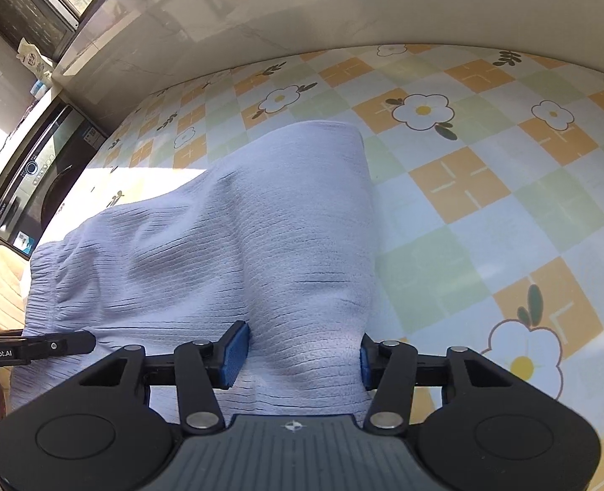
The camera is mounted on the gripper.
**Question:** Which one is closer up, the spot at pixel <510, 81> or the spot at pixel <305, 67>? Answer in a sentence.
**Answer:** The spot at pixel <510, 81> and the spot at pixel <305, 67> differ in depth, and the closer of them is the spot at pixel <510, 81>.

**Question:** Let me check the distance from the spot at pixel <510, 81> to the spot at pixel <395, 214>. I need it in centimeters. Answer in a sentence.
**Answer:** Between the spot at pixel <510, 81> and the spot at pixel <395, 214>, the distance is 19.4 centimetres.

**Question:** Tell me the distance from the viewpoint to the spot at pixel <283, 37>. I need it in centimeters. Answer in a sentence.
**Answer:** The spot at pixel <283, 37> appears at a camera distance of 38.6 centimetres.

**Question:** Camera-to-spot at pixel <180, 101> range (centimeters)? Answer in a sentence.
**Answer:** In this image, the depth of the spot at pixel <180, 101> is roughly 51.3 centimetres.

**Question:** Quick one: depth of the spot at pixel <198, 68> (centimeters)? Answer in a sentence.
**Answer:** The distance between the camera and the spot at pixel <198, 68> comes out to 52.2 centimetres.

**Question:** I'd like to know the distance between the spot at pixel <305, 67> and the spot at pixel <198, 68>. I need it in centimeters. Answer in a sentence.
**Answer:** A straight line from the spot at pixel <305, 67> to the spot at pixel <198, 68> would be 27.9 centimetres long.

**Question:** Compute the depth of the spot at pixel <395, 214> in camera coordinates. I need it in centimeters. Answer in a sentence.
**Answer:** The spot at pixel <395, 214> is at a depth of 20.2 centimetres.

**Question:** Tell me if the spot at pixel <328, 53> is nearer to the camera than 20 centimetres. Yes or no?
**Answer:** No

